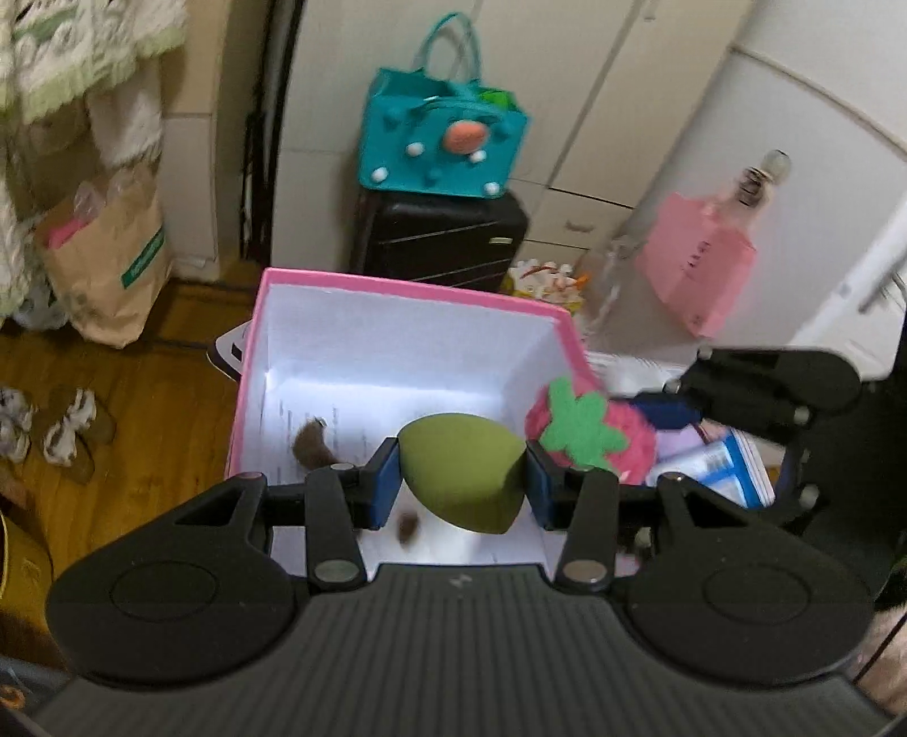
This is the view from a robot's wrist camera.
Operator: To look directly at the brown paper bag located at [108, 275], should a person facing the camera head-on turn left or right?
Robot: Right
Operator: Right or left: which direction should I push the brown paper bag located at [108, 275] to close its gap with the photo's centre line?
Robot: Right
